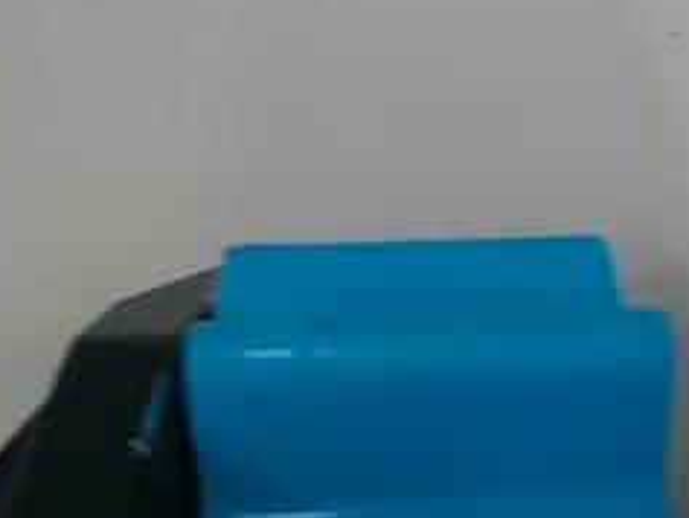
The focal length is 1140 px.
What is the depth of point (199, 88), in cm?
12.8
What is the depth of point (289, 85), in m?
0.13
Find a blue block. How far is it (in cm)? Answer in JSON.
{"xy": [431, 420], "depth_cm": 7.4}
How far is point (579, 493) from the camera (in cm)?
7.6
